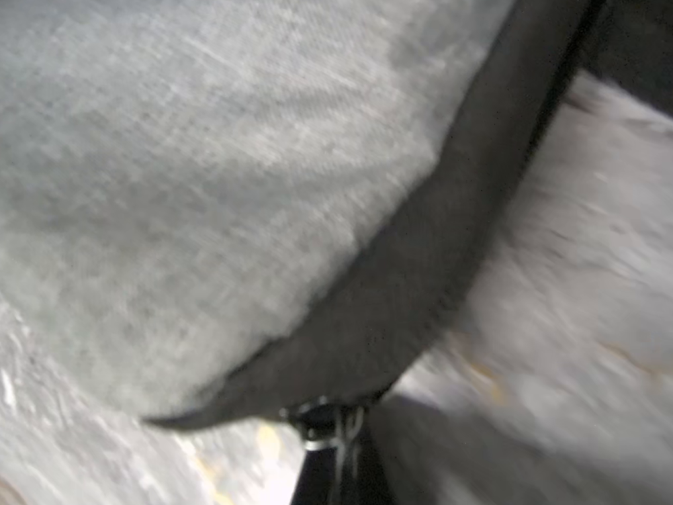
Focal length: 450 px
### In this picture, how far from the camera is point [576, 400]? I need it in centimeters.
It's roughly 9.1 cm from the lens.

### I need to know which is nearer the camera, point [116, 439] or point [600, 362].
Point [600, 362], by the look of it.

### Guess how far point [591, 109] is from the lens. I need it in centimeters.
It's about 9.7 cm away.

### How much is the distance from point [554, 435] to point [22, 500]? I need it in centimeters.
13.7 cm

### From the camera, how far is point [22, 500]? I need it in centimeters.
Approximately 13.2 cm.

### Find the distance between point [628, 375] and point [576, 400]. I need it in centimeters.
That's roughly 1.1 cm.

